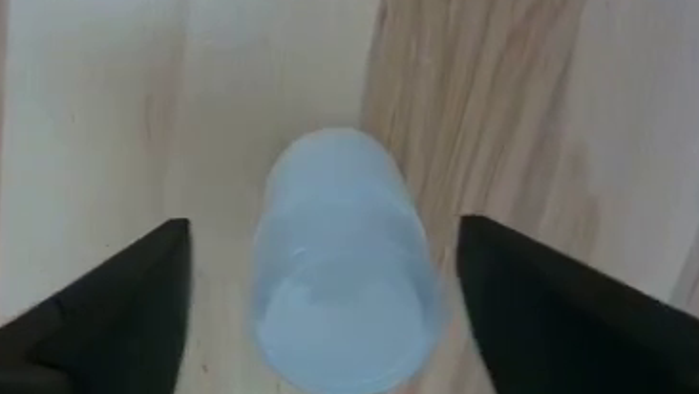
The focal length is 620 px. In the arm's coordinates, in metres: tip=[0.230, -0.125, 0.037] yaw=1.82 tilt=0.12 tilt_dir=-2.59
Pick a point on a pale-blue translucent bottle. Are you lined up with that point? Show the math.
Pale-blue translucent bottle: pixel (342, 274)
Going straight down, the gripper lands at: (325, 246)
Error right in the picture ≈ 0.002 m
Error up in the picture ≈ 0.003 m
Picture right, in the arm's axes = (cos(yaw), sin(yaw)) = (cos(1.82), sin(1.82)) = (-0.247, 0.969)
Picture up, in the arm's axes = (-sin(yaw), cos(yaw)) = (-0.969, -0.247)
Move = error right × picture right + error up × picture up = 0.002 × (-0.247, 0.969) + 0.003 × (-0.969, -0.247) = (-0.003, 0.001) m
New position = tip + move = (0.230, -0.125) + (-0.003, 0.001) = (0.227, -0.124) m
Length of the move = √((-0.003)² + 0.001²) = 0.003 m
Lined up (within 0.02 m)? 0.003 < 0.02, so yes
